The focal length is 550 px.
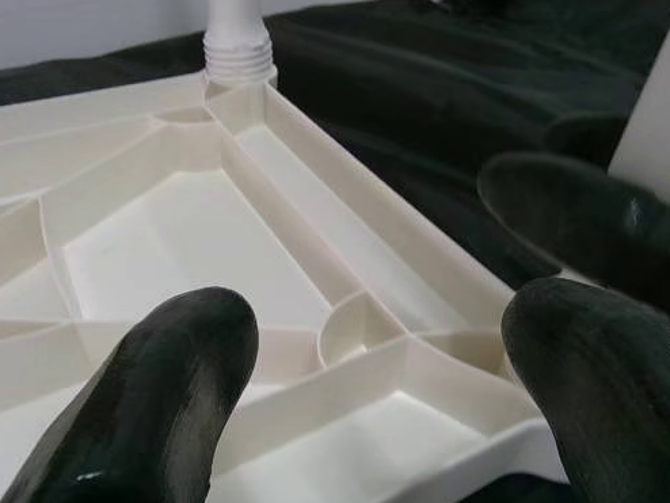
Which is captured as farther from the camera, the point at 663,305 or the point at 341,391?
the point at 341,391

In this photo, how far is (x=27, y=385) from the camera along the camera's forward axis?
0.720 feet

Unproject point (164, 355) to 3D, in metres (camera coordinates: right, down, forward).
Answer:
(-0.022, 0.014, 0.072)

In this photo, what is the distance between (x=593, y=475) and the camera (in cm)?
7.3

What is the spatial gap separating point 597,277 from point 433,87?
1.130 ft

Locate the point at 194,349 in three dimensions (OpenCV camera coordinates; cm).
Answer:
(-1.9, 1.4, 7.7)

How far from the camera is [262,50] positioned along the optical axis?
16.69 inches

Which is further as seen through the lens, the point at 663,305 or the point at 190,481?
the point at 663,305

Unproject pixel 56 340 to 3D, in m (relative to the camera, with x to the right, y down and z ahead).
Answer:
(-0.108, 0.035, 0.215)

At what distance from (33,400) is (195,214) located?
5.71 inches

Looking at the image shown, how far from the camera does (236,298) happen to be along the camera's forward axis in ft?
0.315

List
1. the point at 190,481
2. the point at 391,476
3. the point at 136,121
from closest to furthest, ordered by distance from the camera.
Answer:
the point at 190,481 < the point at 391,476 < the point at 136,121

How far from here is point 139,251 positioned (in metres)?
0.306

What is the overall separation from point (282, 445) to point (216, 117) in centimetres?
24.9

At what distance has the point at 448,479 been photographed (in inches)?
6.99

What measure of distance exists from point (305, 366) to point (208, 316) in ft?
0.443

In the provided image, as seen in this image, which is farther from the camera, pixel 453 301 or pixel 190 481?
pixel 453 301

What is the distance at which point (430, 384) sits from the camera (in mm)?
215

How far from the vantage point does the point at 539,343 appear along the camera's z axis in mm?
91

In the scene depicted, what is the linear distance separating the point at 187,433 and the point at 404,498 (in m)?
0.121

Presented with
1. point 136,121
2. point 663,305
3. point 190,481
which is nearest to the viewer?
point 190,481

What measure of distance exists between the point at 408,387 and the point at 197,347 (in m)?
0.158

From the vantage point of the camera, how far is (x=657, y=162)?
0.139m
